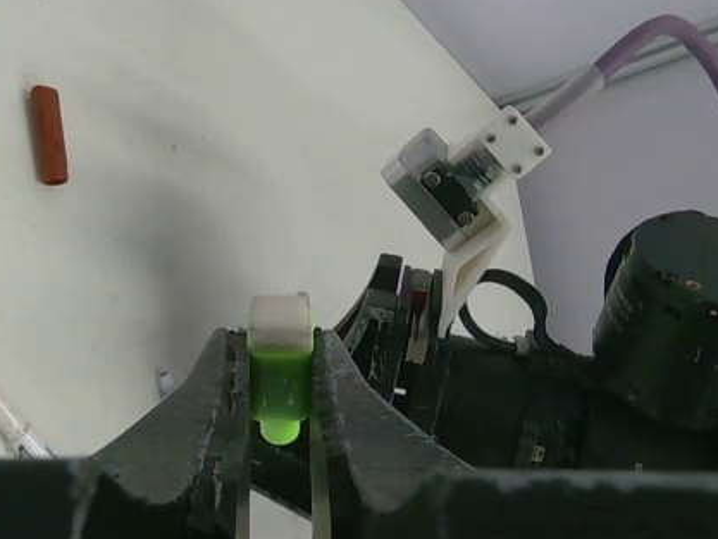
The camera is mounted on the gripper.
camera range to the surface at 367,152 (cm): 56.0
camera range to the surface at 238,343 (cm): 12.7
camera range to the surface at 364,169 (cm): 54.6
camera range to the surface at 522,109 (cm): 98.5
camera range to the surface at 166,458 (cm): 7.5
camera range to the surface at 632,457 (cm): 25.7
